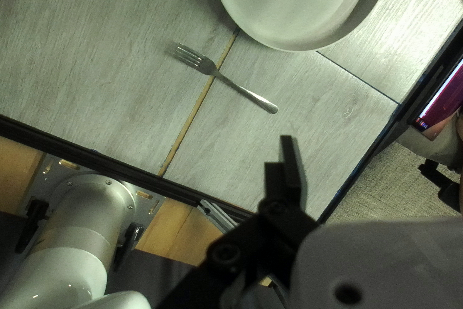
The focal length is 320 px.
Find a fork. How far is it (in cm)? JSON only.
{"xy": [196, 60], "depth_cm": 45.6}
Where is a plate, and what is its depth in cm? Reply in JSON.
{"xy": [295, 21], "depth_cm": 45.8}
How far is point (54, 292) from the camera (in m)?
0.322
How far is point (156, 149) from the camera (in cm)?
50.1
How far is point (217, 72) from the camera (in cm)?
46.8
